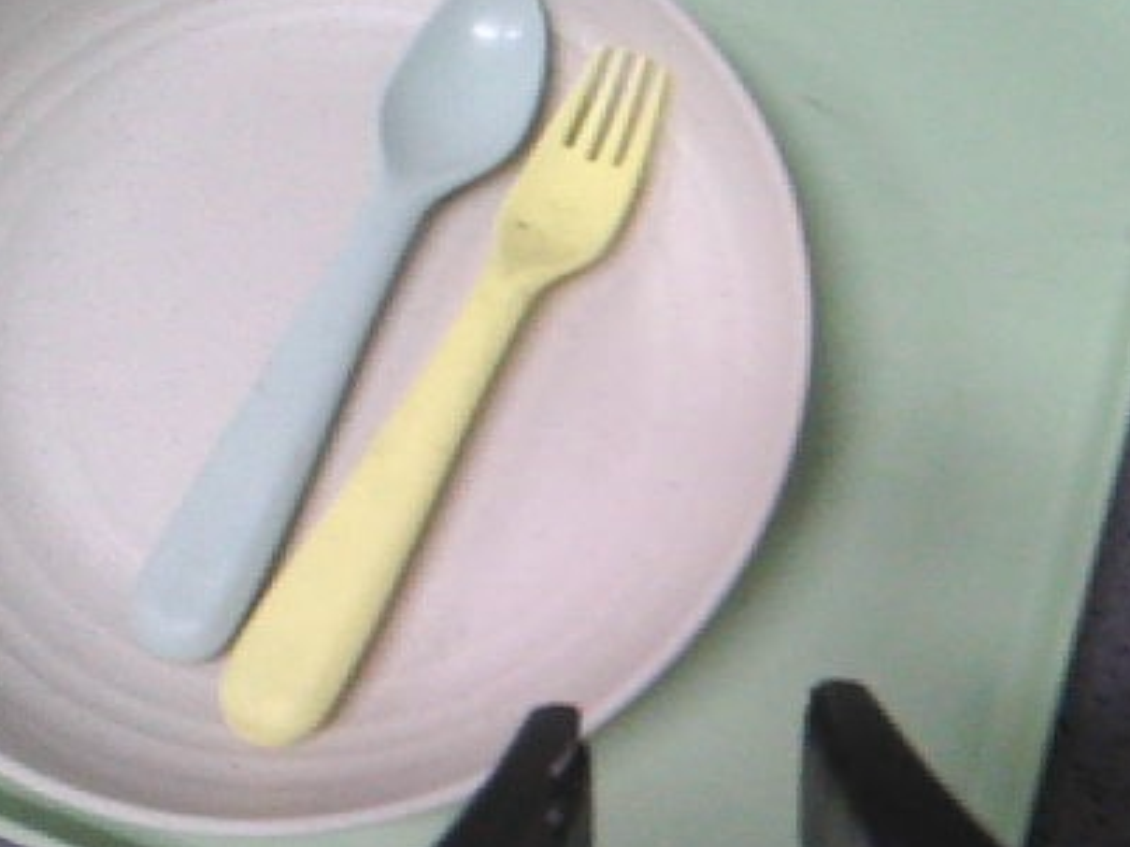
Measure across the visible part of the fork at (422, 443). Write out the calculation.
Actual span ≈ 16.2 cm
Opposite edges: (246, 739), (651, 60)
Apparent span = √((651 - 246)² + (739 - 60)²) = 791 px
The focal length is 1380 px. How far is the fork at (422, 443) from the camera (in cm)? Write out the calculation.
Distance from the camera = focal length × actual span / apparent span = 1380 × 16.2 / 791 = 28.3 cm
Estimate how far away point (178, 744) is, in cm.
24.8
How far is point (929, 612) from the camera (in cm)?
28.0
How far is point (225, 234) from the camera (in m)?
0.295
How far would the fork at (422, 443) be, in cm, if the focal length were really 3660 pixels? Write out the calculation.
Distance from the camera = focal length × actual span / apparent span = 3660 × 16.2 / 791 = 75.0 cm
